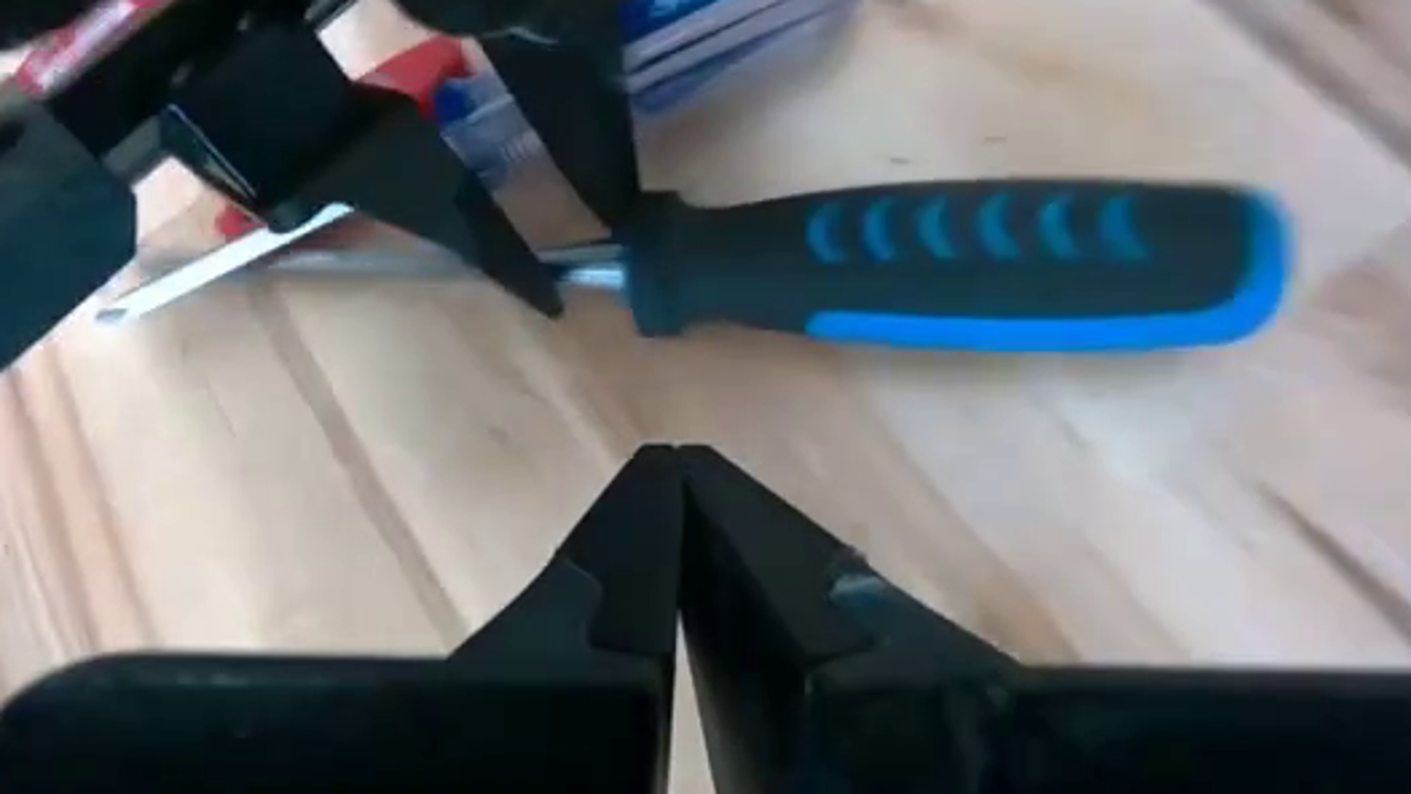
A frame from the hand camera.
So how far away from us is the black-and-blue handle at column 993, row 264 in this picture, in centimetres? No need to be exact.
It's 16 centimetres away.
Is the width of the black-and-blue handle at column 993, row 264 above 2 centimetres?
yes
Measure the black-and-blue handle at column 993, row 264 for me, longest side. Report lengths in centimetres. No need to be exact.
close to 14 centimetres
